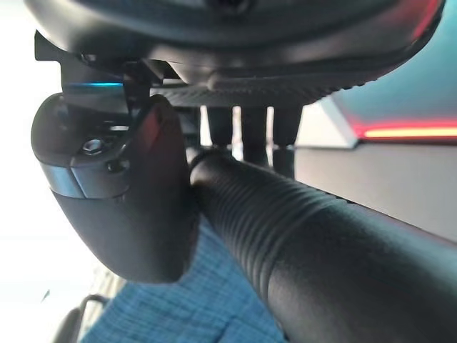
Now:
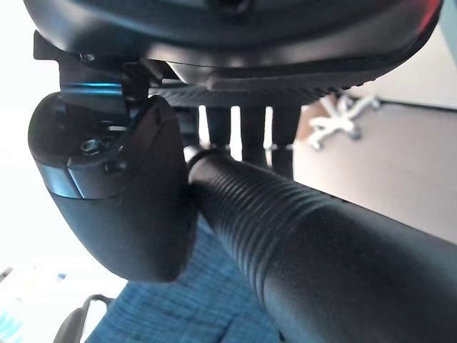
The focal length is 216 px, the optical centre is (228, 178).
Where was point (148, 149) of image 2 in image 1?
on the gripper
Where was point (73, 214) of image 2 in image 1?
on the gripper
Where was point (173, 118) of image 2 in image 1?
on the gripper
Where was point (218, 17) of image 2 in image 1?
on the gripper
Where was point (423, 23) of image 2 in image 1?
on the gripper
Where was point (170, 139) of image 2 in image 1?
on the gripper
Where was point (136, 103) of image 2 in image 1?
on the gripper
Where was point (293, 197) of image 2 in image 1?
on the gripper
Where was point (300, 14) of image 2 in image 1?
on the gripper
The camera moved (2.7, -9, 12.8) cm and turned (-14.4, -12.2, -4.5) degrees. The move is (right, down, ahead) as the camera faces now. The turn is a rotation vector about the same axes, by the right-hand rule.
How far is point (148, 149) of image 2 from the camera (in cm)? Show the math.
Match in image 1: it moves with the camera, so can't triangulate
Depth ≈ 7.4 cm
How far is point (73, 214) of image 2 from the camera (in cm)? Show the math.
Match in image 1: it moves with the camera, so can't triangulate
Depth ≈ 7.3 cm
